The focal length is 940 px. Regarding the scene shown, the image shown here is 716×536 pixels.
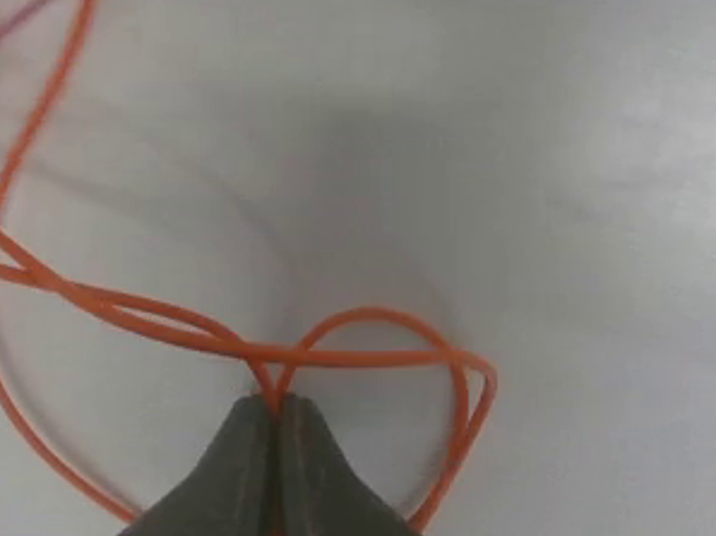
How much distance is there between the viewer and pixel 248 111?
148 mm

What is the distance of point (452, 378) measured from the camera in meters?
0.154

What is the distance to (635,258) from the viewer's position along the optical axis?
14.7 cm

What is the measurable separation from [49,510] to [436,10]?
0.110m

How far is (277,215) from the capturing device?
151 millimetres

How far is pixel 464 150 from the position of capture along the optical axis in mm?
146

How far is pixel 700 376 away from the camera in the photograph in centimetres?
14.9

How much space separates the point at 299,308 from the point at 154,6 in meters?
0.053

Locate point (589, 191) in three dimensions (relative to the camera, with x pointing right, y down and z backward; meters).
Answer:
(0.035, -0.012, -0.145)

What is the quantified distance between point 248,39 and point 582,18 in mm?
49

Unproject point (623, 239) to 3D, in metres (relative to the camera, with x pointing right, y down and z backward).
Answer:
(0.040, -0.004, -0.146)

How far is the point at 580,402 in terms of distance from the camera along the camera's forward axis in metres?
0.152

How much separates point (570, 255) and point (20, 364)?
95mm

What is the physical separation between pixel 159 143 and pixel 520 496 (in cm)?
8.2

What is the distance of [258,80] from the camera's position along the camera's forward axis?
14.7 cm

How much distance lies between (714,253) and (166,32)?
3.54 inches

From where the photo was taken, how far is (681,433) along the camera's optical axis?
0.496 ft

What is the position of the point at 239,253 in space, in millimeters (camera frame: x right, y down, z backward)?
(-19, -3, -153)
